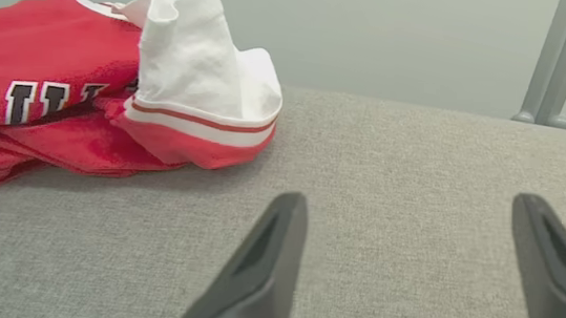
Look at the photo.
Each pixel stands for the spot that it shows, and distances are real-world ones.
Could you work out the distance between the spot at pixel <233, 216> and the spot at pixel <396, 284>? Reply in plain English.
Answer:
Just about 0.100 metres.
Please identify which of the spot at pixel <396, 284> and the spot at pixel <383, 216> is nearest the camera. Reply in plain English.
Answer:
The spot at pixel <396, 284> is nearer the lens.
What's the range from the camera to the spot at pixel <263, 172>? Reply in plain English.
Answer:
Its depth is about 0.337 metres.
